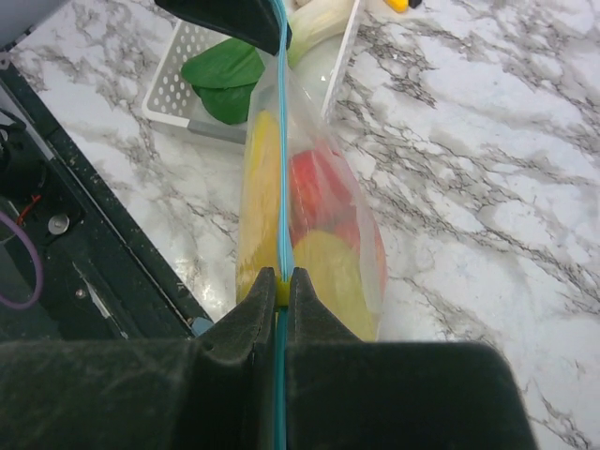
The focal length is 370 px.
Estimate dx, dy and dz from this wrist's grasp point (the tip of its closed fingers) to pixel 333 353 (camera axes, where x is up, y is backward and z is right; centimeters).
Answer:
(0.8, 11.6, 0.9)

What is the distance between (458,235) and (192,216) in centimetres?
32.1

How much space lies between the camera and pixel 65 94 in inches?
21.39

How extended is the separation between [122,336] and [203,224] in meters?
0.16

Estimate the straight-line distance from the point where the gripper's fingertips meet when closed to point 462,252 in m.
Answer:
0.32

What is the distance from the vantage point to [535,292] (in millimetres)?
390

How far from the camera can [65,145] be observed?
1.711ft

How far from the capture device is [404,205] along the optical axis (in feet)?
1.42

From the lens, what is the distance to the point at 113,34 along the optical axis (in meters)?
0.56

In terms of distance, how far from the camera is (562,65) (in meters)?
0.45

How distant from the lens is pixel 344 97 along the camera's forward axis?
0.48 meters

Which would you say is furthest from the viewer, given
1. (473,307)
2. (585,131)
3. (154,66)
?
(154,66)

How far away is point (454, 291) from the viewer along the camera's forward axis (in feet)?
1.32

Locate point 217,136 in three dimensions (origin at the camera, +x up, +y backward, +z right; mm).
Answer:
(99, -400, -93)

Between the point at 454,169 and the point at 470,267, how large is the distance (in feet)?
0.39

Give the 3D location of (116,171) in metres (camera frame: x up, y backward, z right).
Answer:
(0.076, -0.498, -0.253)

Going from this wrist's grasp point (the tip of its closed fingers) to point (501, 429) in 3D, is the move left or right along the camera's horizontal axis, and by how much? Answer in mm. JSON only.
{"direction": "right", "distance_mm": 22}

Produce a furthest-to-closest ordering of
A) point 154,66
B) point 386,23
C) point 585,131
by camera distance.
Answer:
1. point 154,66
2. point 386,23
3. point 585,131

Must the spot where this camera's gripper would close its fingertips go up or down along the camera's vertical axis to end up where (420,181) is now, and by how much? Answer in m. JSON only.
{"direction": "up", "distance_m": 0.074}

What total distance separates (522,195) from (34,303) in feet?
2.00

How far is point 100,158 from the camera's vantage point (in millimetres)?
506

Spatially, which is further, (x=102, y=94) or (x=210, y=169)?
(x=102, y=94)

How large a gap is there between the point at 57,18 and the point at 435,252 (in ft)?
2.22

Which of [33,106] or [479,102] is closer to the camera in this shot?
[479,102]

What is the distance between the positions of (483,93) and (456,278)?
23.6 centimetres

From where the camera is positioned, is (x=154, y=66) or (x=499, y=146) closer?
(x=499, y=146)

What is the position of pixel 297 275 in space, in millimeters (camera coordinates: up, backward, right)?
(-17, -132, -2)
